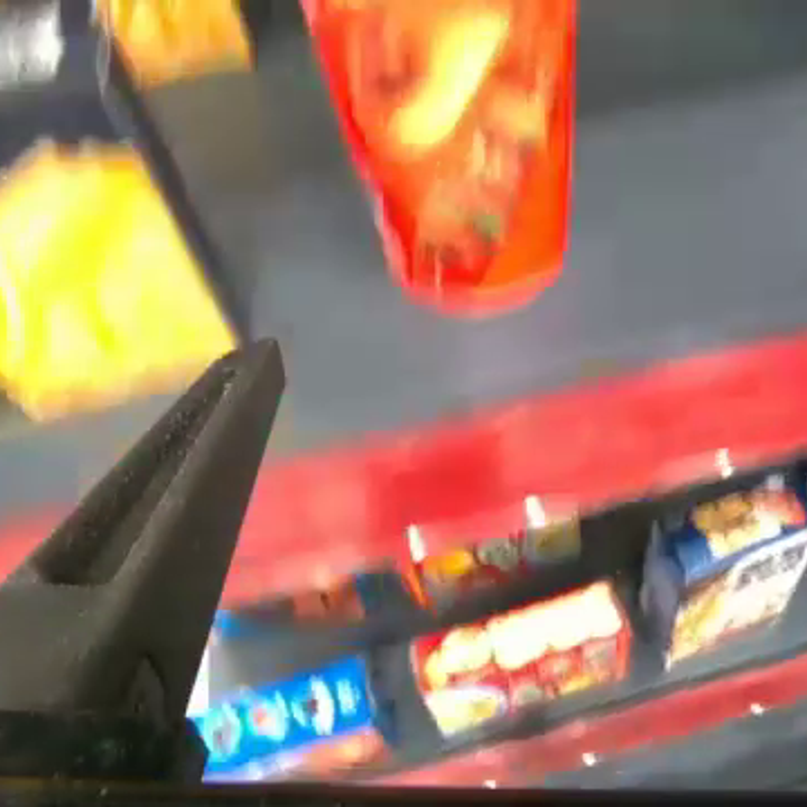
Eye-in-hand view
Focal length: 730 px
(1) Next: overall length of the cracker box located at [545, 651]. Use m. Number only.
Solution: 0.144
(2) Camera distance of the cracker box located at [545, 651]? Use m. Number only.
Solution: 0.482
